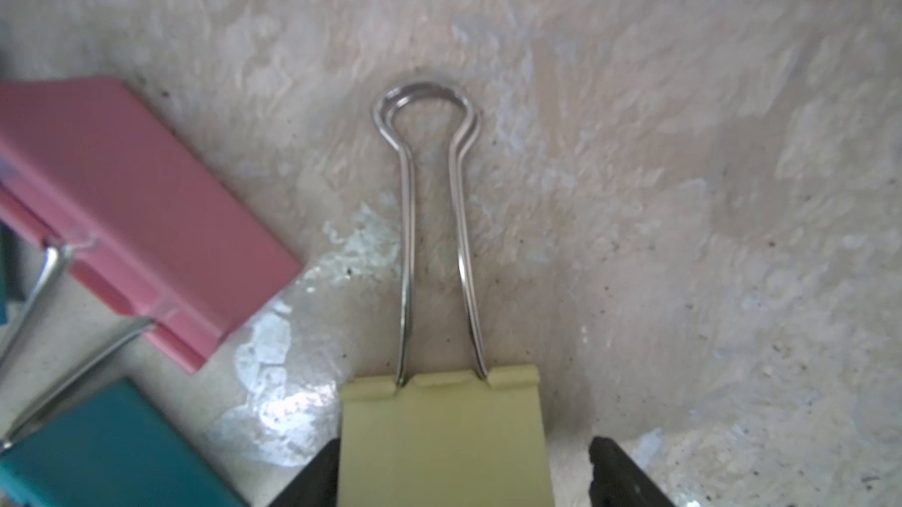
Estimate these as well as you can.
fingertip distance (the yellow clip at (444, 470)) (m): 0.02
